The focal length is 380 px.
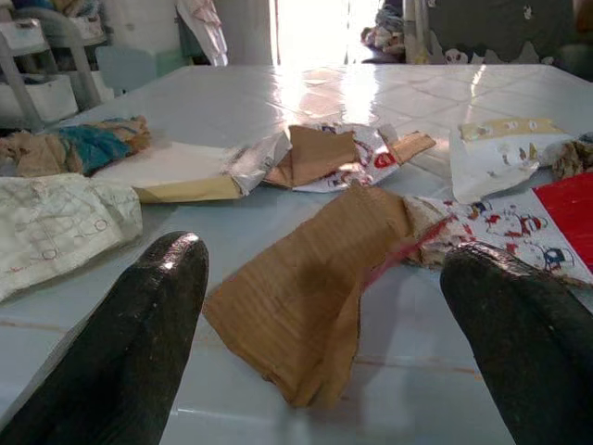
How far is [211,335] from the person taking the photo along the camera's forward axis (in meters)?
0.185

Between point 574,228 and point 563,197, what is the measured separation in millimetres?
29

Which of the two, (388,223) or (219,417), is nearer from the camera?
(219,417)

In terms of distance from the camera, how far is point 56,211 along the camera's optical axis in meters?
0.237

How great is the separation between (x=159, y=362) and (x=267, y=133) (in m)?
0.395

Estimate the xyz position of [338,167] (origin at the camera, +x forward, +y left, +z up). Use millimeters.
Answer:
(326, -34, 47)

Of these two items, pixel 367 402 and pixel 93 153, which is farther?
pixel 93 153

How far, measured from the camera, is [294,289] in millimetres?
188

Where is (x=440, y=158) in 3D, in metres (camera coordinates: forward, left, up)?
(0.359, -0.135, 0.061)

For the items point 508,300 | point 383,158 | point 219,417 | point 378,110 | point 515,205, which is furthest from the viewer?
point 378,110

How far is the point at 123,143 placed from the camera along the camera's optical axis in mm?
343

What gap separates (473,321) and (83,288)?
207mm

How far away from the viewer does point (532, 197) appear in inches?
10.45

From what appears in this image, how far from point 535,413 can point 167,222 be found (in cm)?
25.0

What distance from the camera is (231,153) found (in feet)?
1.156

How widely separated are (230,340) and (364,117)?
0.392 metres

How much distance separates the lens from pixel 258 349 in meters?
0.168

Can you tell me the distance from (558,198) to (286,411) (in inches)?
8.87

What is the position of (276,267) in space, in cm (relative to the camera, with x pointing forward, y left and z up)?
(19.3, 1.2, -2.3)

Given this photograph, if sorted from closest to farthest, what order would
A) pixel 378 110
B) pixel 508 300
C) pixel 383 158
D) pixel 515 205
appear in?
pixel 508 300 → pixel 515 205 → pixel 383 158 → pixel 378 110

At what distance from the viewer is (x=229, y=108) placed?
54.0 centimetres

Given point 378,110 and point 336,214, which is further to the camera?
point 378,110

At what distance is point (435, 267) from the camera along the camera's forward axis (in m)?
0.222
